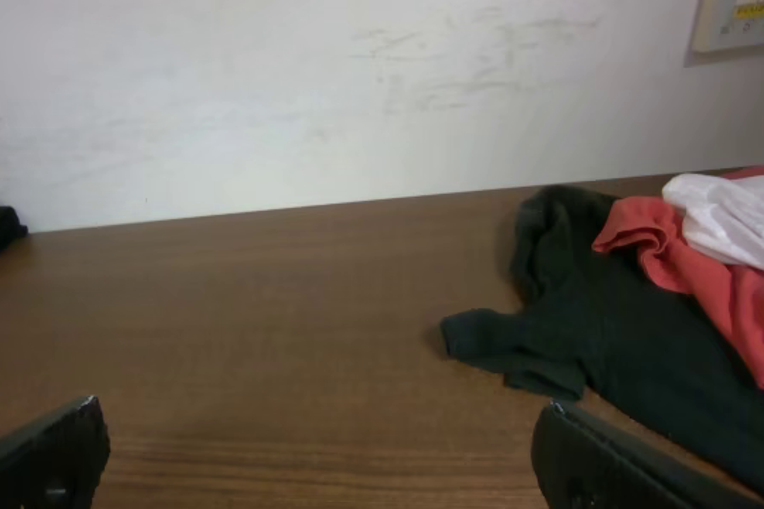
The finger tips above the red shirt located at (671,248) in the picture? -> no
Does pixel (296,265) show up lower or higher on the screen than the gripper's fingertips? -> higher
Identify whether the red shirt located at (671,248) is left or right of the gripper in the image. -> right
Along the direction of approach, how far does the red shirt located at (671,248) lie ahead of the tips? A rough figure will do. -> about 28 cm
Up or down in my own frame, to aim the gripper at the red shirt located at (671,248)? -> down
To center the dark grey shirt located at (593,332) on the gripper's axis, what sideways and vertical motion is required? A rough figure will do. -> right 20 cm, then down 12 cm
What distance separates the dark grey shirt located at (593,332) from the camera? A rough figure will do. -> about 33 cm
